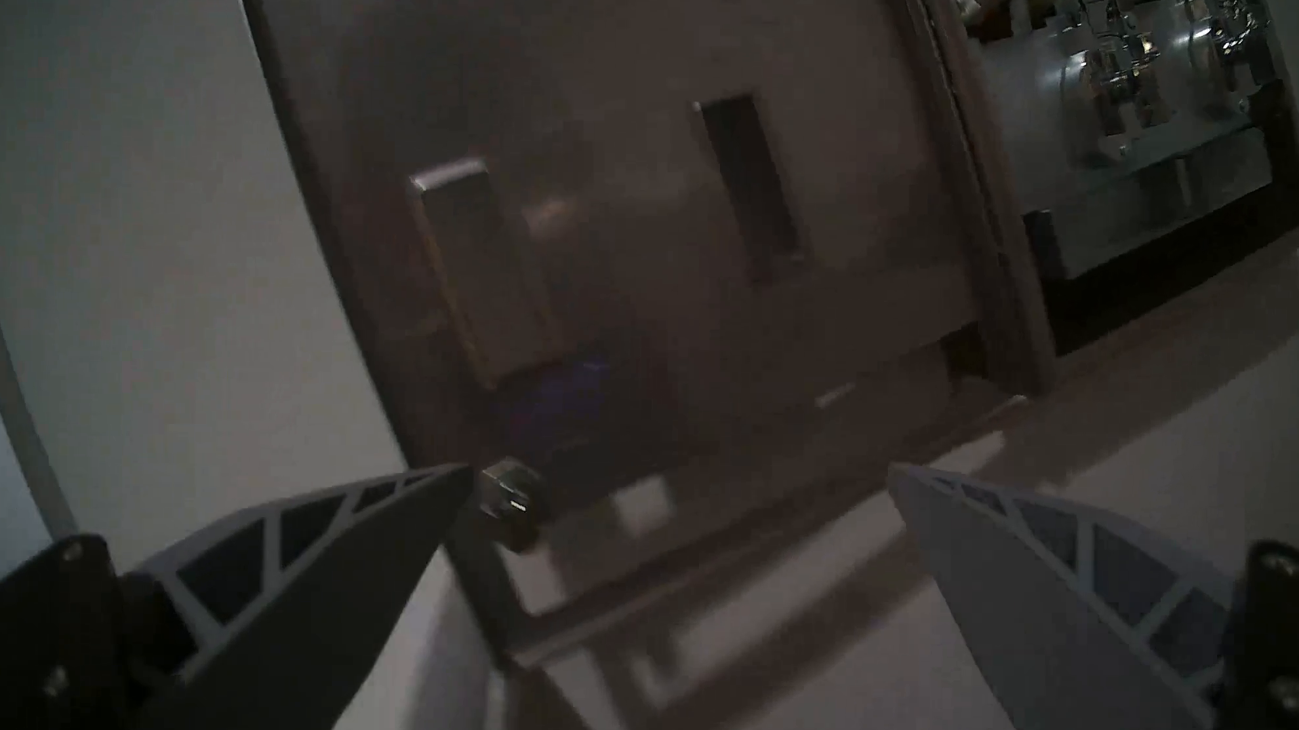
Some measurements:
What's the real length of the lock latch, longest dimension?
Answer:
39 mm
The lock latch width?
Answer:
26 mm
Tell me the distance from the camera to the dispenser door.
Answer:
271 mm
